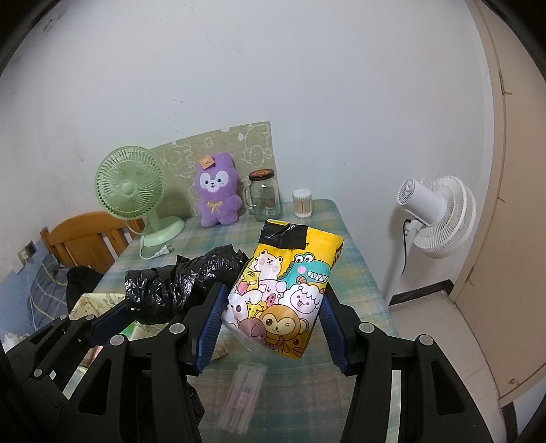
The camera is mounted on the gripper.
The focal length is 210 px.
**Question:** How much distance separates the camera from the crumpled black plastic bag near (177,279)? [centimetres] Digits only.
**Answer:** 12.5

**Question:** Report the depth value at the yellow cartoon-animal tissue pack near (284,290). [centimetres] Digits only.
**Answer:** 10.6

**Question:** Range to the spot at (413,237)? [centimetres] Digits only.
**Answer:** 59.4

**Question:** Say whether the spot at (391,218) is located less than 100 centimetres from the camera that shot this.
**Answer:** yes

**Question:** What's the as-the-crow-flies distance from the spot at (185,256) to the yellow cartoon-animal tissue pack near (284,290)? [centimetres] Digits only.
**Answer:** 47.8

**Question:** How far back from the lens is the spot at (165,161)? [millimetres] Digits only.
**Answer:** 629

